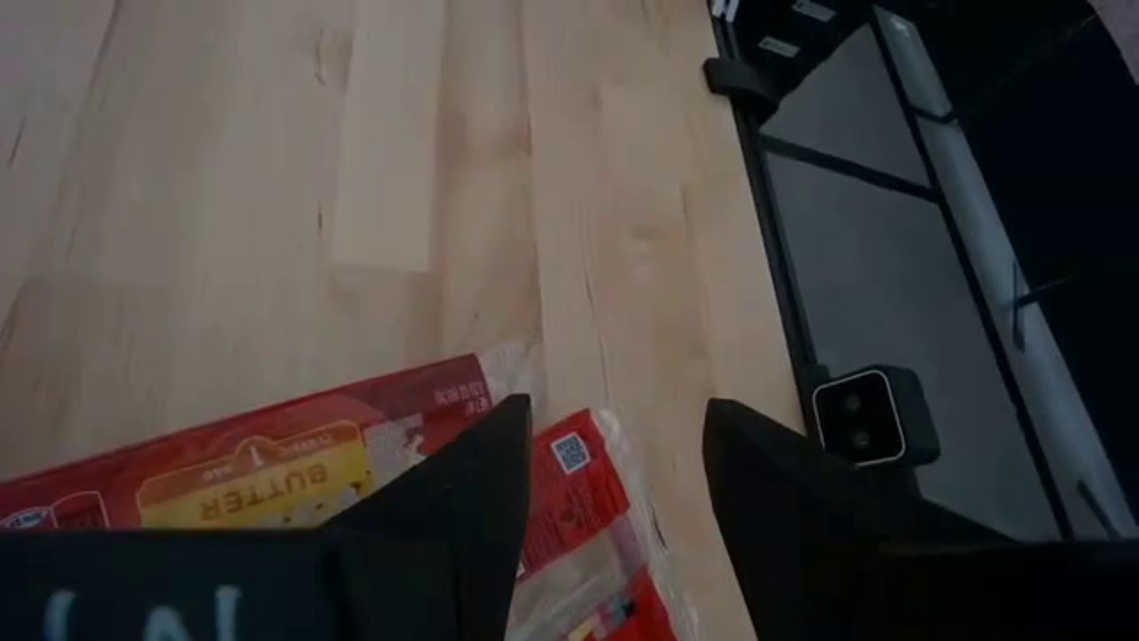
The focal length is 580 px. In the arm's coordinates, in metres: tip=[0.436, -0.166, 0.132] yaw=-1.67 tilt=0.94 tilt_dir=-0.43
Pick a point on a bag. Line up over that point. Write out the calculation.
Bag: at (267, 467)
Spot straight below the gripper: (458, 537)
Error right in the picture ≈ -0.066 m
Error up in the picture ≈ 0.011 m
Picture right, in the arm's axes = (cos(yaw), sin(yaw)) = (cos(-1.67), sin(-1.67)) = (-0.099, -0.995)
Picture up, in the arm's axes = (-sin(yaw), cos(yaw)) = (0.995, -0.099)
Move = error right × picture right + error up × picture up = -0.066 × (-0.099, -0.995) + 0.011 × (0.995, -0.099) = (0.017, 0.065) m
Goal = tip + move = (0.436, -0.166) + (0.017, 0.065) = (0.453, -0.101) m
Length of the move = √(0.017² + 0.065²) = 0.067 m
Lined up before the move (within 0.02 m)? 0.067 ≥ 0.02, so no
